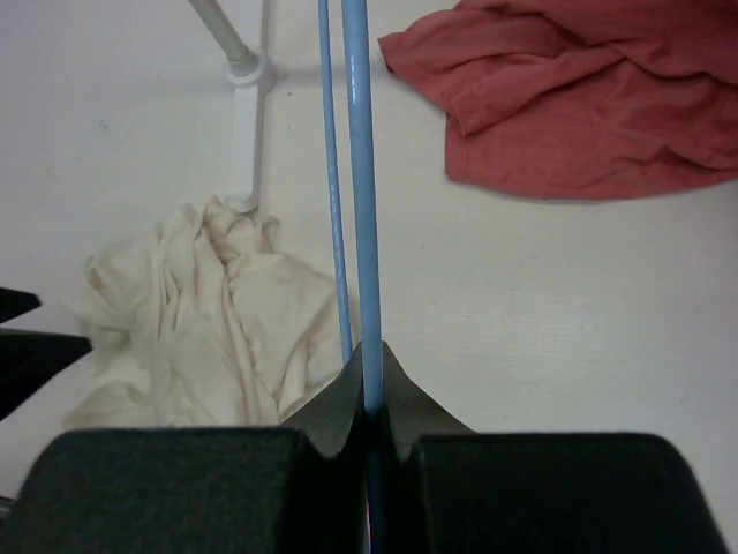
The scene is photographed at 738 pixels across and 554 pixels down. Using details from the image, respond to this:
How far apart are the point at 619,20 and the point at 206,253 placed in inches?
18.25

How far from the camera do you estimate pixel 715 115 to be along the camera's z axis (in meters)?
0.412

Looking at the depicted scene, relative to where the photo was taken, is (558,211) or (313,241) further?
(313,241)

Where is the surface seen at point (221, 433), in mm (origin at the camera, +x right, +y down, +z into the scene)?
(-12, 11, 34)

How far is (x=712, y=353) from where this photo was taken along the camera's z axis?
1.246 ft

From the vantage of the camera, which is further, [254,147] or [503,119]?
[254,147]

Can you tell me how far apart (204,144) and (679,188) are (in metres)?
0.516

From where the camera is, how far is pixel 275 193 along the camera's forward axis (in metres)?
0.513

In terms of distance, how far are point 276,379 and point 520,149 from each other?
12.88 inches

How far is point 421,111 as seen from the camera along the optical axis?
0.498 metres

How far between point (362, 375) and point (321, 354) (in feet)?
1.036

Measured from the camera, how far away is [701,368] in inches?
14.92

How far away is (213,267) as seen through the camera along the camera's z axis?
1.503 ft

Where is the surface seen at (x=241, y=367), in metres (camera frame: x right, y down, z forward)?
(-0.124, 0.076, 0.412)

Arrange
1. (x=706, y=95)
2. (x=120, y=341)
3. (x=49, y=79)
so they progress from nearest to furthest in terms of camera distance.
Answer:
(x=706, y=95)
(x=120, y=341)
(x=49, y=79)

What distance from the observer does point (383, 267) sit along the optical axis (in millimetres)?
464

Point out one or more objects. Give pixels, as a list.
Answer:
- hanger (355, 173)

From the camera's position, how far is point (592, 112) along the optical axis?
443mm
